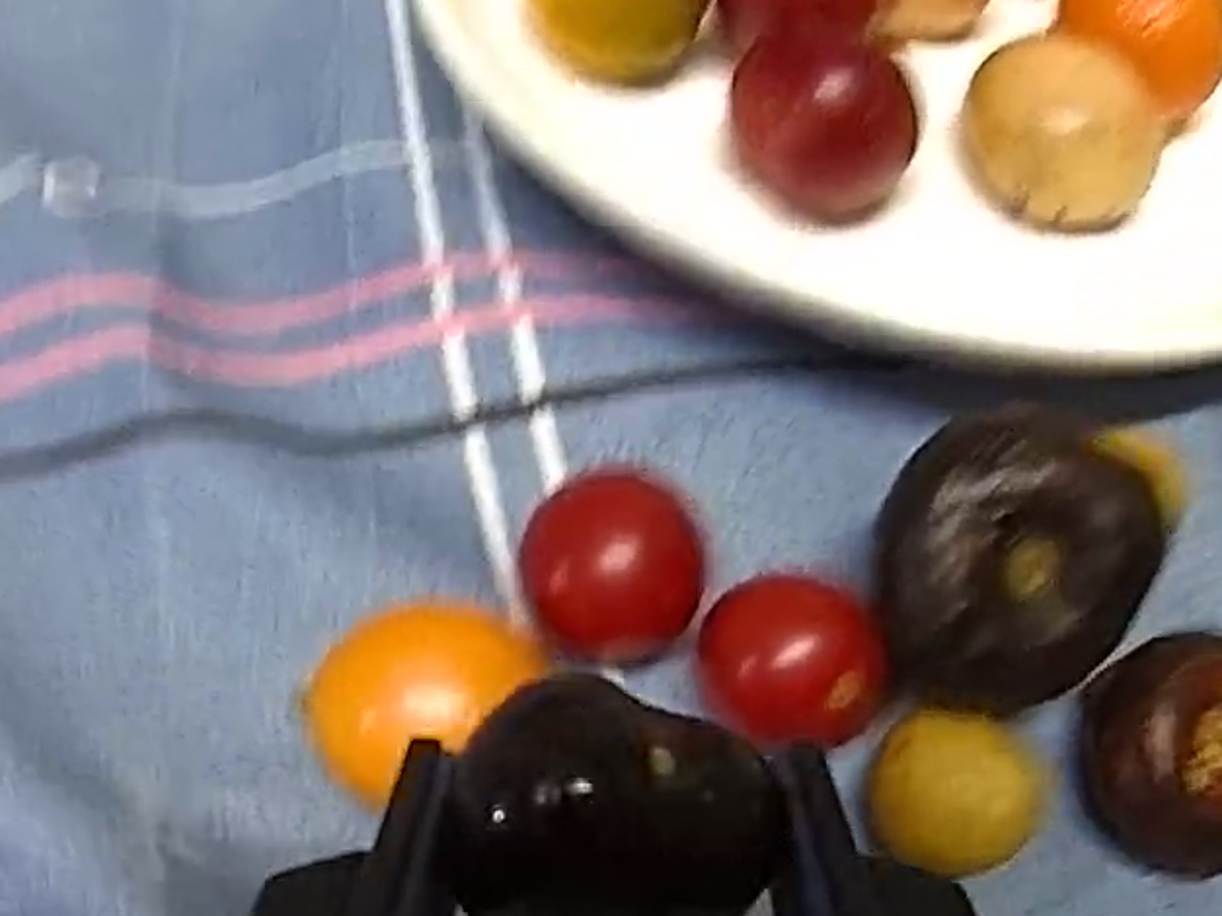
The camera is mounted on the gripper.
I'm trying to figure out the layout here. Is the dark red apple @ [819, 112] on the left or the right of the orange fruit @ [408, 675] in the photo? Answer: Right
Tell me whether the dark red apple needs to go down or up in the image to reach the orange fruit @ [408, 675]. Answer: Down
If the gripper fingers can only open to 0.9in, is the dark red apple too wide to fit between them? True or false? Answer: True
